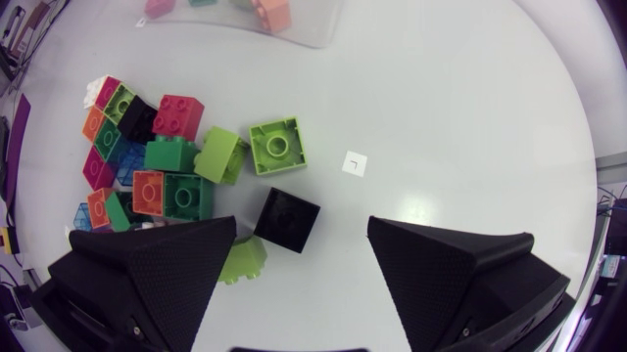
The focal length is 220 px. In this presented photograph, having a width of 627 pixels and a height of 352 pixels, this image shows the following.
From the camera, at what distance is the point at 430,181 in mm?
154

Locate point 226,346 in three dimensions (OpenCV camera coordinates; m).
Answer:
(-0.068, 0.160, 0.138)

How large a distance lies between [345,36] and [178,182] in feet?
0.582

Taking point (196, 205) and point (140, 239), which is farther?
point (196, 205)

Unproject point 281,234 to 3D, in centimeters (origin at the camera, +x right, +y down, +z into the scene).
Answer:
(-1.4, 4.2, 13.1)

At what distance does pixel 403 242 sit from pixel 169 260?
8.5 centimetres

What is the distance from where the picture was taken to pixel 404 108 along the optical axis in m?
0.161

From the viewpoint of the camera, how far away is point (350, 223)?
151 mm

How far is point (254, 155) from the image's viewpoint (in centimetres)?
13.3

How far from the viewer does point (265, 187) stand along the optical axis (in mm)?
154

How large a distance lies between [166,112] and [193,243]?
117mm

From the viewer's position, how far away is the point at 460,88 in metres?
0.164

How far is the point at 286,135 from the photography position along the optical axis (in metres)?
0.145

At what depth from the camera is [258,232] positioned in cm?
12.9

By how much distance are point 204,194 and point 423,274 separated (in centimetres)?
12.9

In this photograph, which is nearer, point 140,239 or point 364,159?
point 140,239

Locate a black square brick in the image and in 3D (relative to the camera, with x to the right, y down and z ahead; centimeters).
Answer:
[287, 219], at (-1.0, 3.3, 13.2)

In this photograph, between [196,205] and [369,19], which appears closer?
[196,205]
